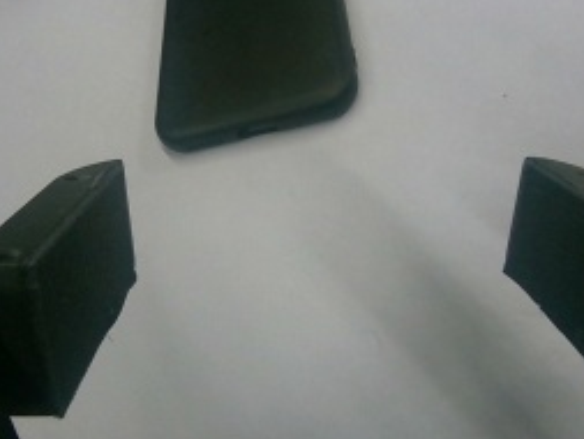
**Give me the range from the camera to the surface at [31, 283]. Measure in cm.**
6.6 centimetres.

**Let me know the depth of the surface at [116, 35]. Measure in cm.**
23.0 centimetres.

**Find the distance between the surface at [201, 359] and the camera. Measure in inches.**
6.0 inches.

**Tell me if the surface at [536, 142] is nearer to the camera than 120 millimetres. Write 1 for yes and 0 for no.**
0

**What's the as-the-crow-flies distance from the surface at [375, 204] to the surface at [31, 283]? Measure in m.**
0.109 metres.

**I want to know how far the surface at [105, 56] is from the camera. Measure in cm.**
22.6 centimetres.

